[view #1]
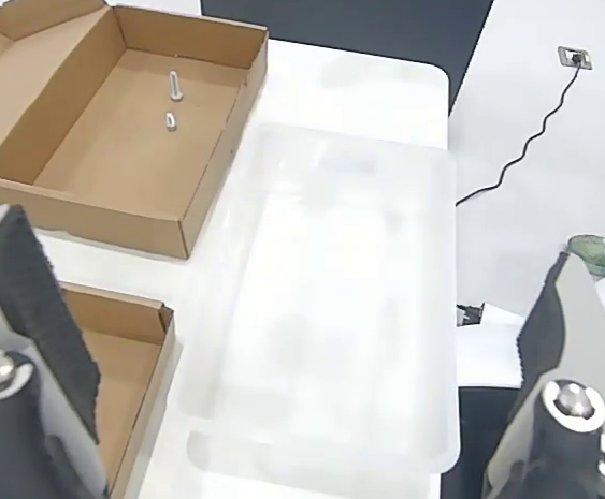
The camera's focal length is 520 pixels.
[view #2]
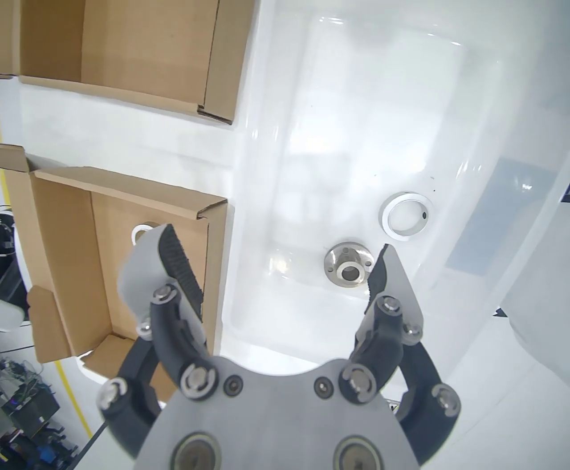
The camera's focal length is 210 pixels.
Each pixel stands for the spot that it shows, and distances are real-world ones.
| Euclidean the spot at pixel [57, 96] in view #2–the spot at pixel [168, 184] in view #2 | 192 millimeters |
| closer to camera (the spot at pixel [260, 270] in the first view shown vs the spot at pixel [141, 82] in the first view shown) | the spot at pixel [260, 270] in the first view shown |
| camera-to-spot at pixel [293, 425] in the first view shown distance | 438 millimeters |
